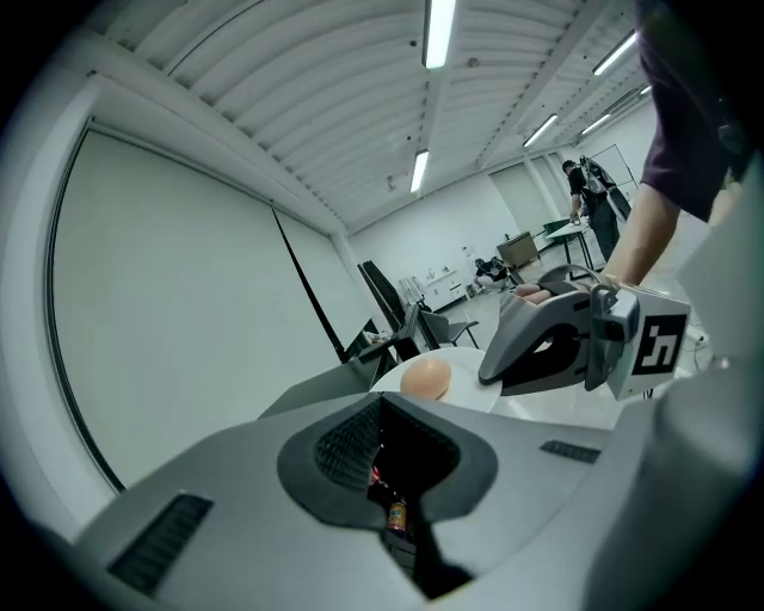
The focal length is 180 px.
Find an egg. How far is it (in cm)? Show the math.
Location: (427, 378)
Edges: (407, 371), (448, 384)
Apparent size = √((448 - 407)² + (384 - 371)²) = 43 px
Actual size ≈ 4.1 cm
Depth = focal length × actual size / apparent size = 180 × 4.1 / 43 = 17.2 cm
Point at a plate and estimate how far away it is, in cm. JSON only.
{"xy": [466, 392], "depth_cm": 14.6}
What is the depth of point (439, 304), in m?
4.186
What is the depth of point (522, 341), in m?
0.120
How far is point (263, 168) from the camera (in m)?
1.301
